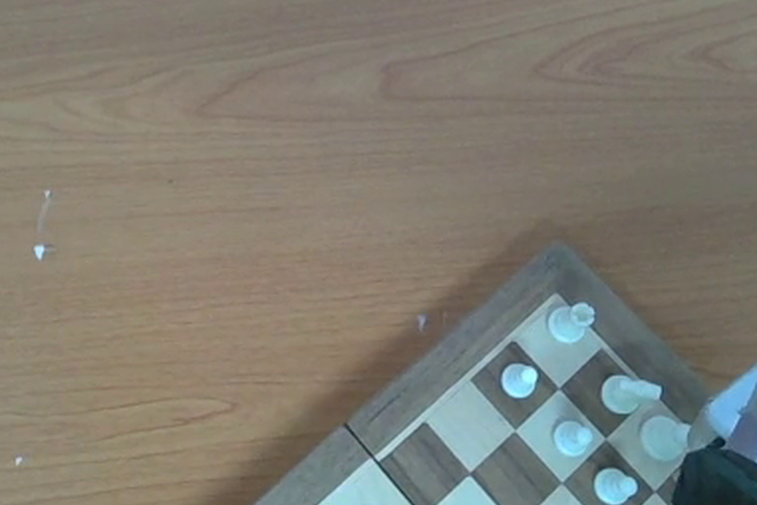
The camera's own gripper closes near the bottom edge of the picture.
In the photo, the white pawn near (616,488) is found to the right of the gripper.
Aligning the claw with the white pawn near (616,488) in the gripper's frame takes 14 cm to the right and 18 cm down.
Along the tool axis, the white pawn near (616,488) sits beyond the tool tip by 19 cm.
